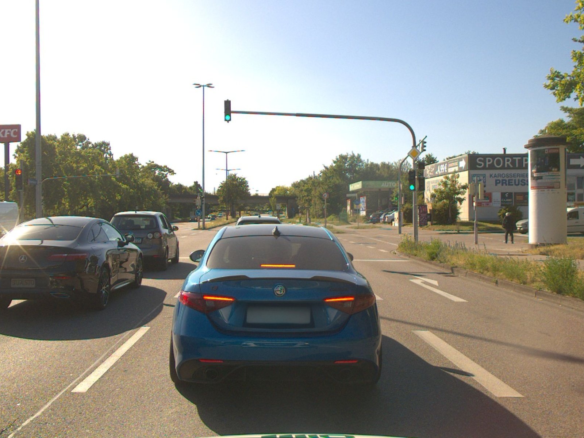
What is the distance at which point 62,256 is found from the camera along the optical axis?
8.42 meters

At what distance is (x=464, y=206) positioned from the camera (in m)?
57.3

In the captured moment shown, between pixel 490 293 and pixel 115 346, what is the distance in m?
8.40

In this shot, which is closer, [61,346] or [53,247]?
[61,346]

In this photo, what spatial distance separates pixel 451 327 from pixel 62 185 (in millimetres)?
68747

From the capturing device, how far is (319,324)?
15.2 ft

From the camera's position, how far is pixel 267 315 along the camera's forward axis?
14.9 feet

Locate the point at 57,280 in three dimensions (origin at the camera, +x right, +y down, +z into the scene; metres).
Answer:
(-3.36, 0.84, 8.38)

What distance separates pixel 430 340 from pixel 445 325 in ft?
3.96

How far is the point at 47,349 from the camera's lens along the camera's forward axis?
669 centimetres

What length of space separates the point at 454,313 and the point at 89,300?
19.1 feet

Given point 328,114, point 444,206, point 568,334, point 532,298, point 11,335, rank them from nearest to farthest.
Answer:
1. point 11,335
2. point 568,334
3. point 532,298
4. point 328,114
5. point 444,206

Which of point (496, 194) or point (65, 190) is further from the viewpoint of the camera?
point (65, 190)

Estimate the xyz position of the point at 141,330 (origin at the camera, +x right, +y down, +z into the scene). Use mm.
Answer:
(-1979, 1401, 7702)

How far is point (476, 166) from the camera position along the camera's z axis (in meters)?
55.7

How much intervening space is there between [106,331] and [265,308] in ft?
12.9

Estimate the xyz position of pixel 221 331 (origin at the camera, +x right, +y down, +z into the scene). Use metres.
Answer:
(-0.55, 0.83, 4.56)

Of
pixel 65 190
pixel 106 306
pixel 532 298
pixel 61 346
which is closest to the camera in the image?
pixel 61 346

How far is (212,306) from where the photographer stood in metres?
4.52

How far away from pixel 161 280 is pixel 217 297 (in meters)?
9.52

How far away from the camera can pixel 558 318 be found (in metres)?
9.40

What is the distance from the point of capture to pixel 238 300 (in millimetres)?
4590
